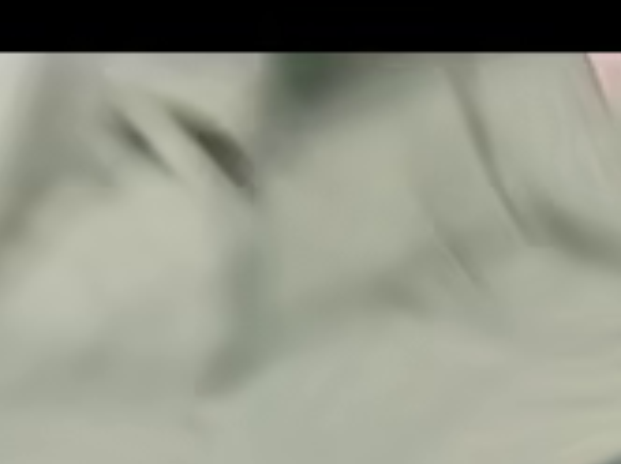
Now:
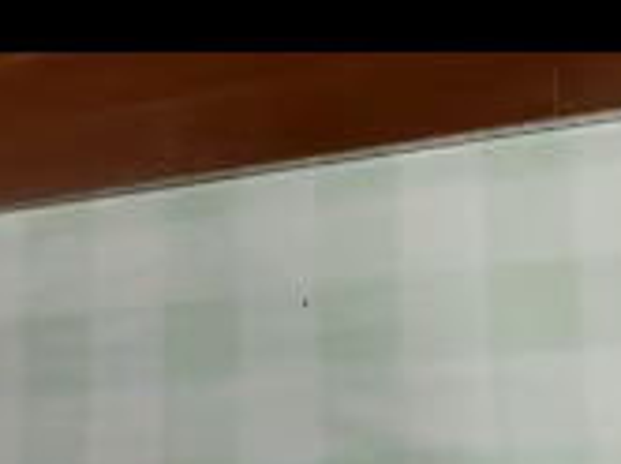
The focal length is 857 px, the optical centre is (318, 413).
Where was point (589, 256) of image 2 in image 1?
out of view
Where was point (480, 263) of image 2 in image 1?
out of view
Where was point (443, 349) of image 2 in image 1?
out of view
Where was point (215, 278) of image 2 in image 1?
out of view
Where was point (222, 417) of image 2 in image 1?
out of view
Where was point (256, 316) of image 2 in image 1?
out of view
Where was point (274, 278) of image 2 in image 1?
out of view
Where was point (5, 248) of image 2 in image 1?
out of view
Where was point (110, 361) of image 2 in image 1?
out of view
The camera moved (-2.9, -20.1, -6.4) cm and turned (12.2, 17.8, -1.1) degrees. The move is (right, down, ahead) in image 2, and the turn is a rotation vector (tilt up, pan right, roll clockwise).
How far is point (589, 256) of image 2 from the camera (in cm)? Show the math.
Match in image 1: out of view, so can't triangulate
Depth ≈ 37.5 cm
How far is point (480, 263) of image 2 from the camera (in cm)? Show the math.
Match in image 1: out of view, so can't triangulate
Depth ≈ 38.4 cm
